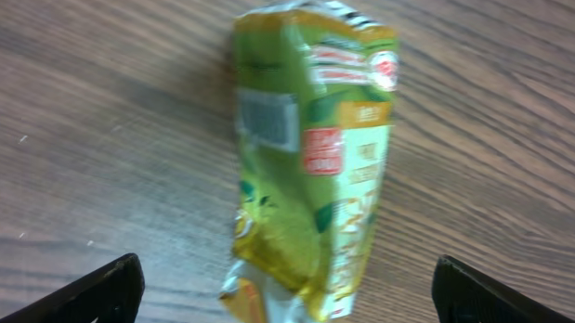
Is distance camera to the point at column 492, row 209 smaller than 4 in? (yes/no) no
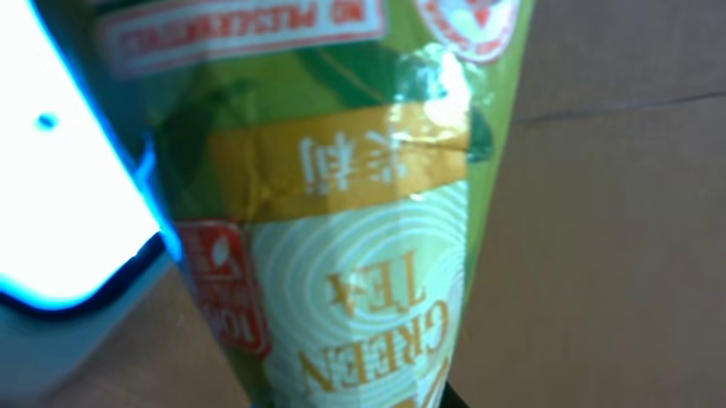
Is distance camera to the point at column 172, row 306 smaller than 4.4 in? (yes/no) no
